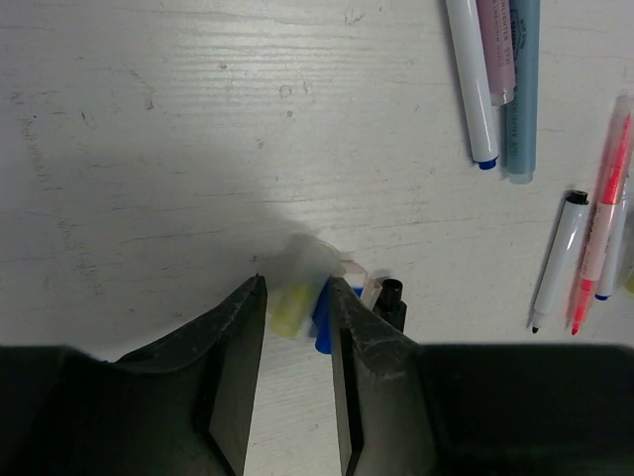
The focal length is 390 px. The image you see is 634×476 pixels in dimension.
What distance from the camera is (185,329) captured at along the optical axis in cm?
9.2

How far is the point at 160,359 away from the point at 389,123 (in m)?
0.12

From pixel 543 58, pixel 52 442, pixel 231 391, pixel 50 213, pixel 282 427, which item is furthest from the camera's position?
pixel 282 427

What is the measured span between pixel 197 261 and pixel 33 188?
53mm

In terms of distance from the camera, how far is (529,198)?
191 millimetres

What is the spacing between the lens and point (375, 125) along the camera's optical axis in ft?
0.47

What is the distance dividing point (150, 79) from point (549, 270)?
216 mm

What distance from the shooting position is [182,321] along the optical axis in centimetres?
14.6

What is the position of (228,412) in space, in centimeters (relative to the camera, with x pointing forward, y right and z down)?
(8.2, -1.7, 3.6)

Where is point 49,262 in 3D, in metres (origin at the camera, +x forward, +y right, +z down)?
(0.120, -0.081, 0.006)

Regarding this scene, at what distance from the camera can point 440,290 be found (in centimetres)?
19.3

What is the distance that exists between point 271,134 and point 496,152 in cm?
9.4

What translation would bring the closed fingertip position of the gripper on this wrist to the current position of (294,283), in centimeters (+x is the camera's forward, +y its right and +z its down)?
(0.5, -0.1, 0.0)

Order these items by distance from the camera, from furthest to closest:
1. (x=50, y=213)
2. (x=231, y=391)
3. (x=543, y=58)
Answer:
1. (x=543, y=58)
2. (x=50, y=213)
3. (x=231, y=391)

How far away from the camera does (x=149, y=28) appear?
106 mm

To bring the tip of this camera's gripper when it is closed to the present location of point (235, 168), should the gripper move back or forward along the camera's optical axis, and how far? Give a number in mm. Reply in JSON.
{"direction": "back", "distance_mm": 19}

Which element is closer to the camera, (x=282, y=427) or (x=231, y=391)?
(x=231, y=391)

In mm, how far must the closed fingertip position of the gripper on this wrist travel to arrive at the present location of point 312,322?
28

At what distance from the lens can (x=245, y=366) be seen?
0.330 ft

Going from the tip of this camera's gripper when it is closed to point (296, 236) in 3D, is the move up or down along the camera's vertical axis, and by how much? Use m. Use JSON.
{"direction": "up", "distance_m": 0.019}

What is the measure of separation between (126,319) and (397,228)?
112 millimetres

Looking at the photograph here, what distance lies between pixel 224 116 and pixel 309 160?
3.3 cm

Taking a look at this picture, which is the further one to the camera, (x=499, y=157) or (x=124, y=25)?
(x=499, y=157)

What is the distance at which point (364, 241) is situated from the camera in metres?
0.16

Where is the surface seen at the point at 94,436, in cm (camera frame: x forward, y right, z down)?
(3.9, -2.2, 2.0)

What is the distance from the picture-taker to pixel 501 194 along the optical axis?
0.599ft

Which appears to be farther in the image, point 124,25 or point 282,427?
point 282,427
